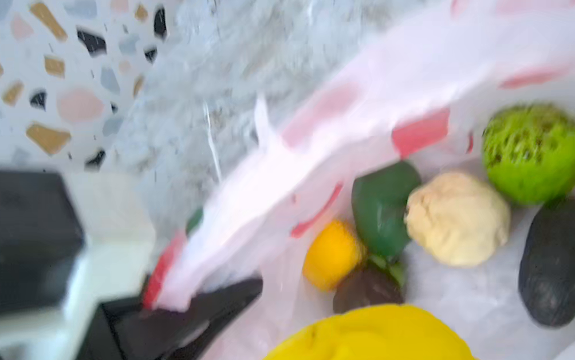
How far back from the lens is the surface at (x=439, y=300) (centimetres)? Leave out the unit.
=> 31.0
From the camera, how far is the surface at (x=124, y=106) (centimetres)? Leave out the unit.
=> 73.5
Which is farther away in this picture, the surface at (x=212, y=127) or the surface at (x=140, y=8)?
=> surface at (x=140, y=8)
Camera distance of the surface at (x=144, y=34) (centimetres)? Leave out the unit.
=> 73.6
